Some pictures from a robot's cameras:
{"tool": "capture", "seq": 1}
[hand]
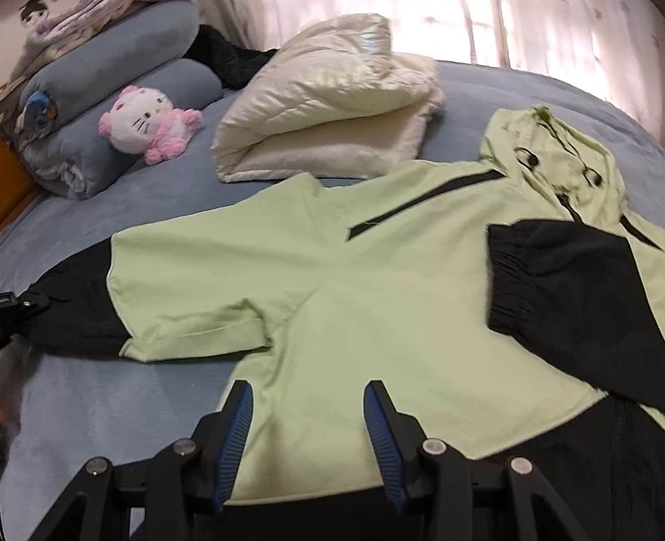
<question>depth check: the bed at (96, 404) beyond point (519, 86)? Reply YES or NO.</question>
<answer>NO</answer>
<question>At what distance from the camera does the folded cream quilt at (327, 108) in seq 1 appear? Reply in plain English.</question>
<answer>From where the picture was taken, the folded cream quilt at (327, 108) in seq 1 is about 29.2 cm away.</answer>
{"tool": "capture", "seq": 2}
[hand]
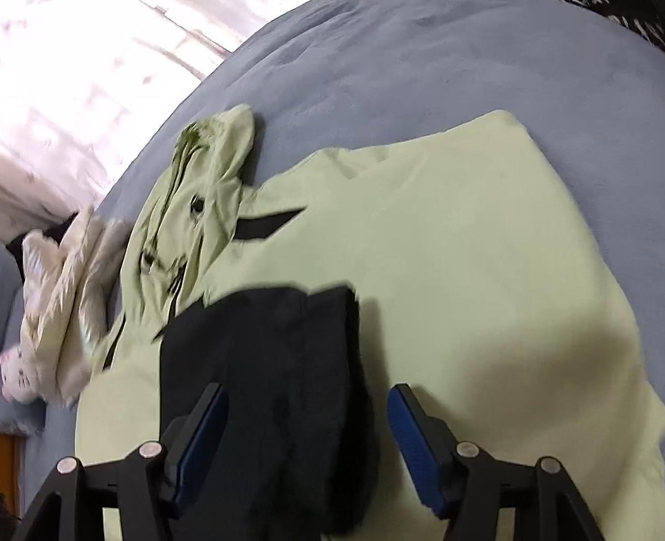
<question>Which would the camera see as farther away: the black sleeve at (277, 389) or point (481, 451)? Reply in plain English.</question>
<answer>Between the black sleeve at (277, 389) and point (481, 451), the one lying at greater depth is the black sleeve at (277, 389).</answer>
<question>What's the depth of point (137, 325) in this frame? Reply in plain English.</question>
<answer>The camera depth at point (137, 325) is 27.6 cm.</answer>
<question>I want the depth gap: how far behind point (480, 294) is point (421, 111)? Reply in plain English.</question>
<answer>The depth gap between point (480, 294) and the farther point (421, 111) is 8.3 cm.</answer>
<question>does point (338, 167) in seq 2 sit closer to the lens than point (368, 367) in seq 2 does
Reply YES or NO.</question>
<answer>NO</answer>
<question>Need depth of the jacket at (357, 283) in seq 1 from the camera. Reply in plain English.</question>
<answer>Looking through the camera, the jacket at (357, 283) in seq 1 is about 20.9 cm away.</answer>
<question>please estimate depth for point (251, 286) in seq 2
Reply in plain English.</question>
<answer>Looking through the camera, point (251, 286) in seq 2 is about 18.5 cm away.</answer>
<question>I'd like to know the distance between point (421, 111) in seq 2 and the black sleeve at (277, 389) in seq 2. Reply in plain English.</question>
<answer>Going straight from point (421, 111) in seq 2 to the black sleeve at (277, 389) in seq 2 covers 21.3 cm.</answer>
